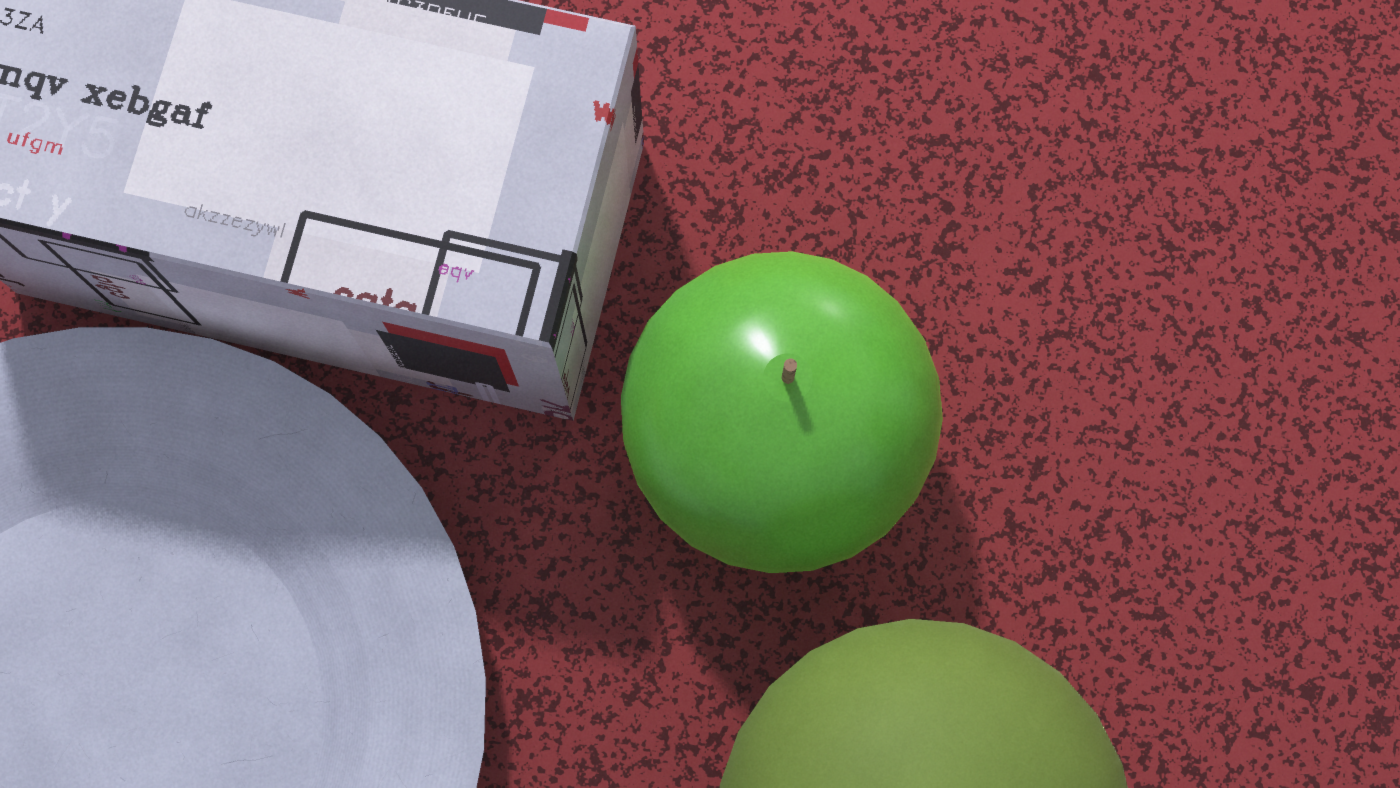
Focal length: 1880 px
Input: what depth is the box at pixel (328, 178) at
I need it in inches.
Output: 14.5
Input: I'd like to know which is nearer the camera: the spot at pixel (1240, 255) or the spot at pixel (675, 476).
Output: spot at pixel (675, 476)
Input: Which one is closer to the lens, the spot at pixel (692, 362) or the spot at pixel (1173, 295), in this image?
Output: spot at pixel (692, 362)
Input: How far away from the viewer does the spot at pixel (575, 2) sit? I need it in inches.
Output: 17.6
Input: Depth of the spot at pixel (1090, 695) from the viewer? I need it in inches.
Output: 16.2
